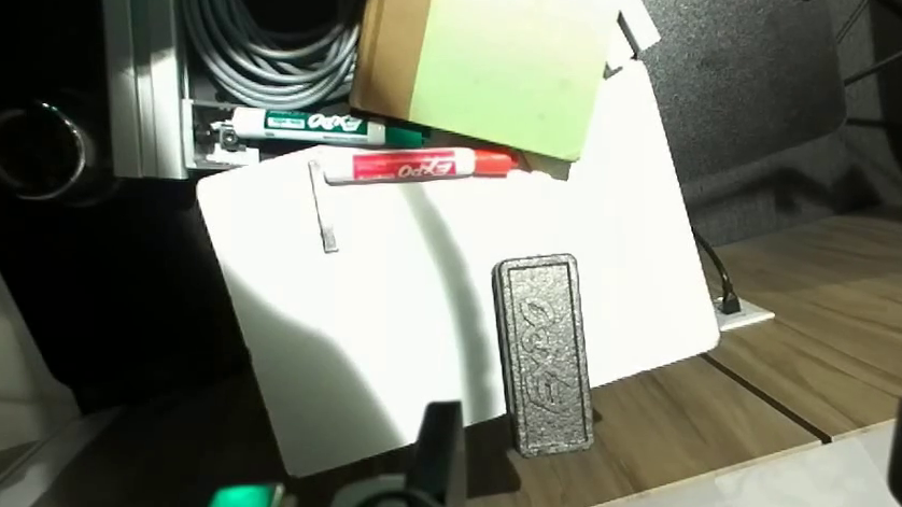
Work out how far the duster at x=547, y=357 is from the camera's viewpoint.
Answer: About 20.0 inches.
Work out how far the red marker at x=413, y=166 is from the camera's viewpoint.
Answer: About 19.6 inches.
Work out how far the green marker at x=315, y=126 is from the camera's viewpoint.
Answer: About 19.6 inches.
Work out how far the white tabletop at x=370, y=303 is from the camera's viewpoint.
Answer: About 20.2 inches.
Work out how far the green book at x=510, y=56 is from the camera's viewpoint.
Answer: About 19.1 inches.
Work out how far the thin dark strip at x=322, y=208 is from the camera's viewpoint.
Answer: About 19.6 inches.
